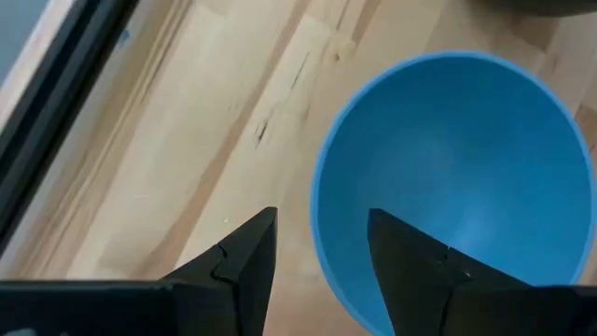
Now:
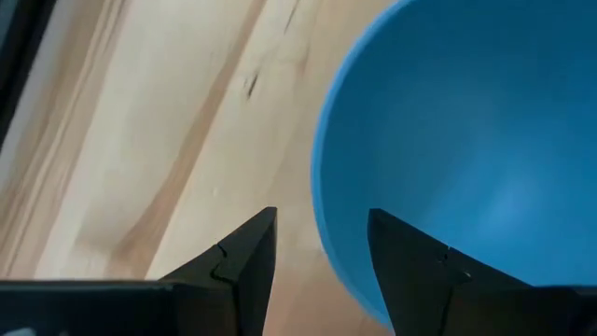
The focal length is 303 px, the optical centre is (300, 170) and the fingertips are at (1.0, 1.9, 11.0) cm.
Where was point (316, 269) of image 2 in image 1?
[314, 291]
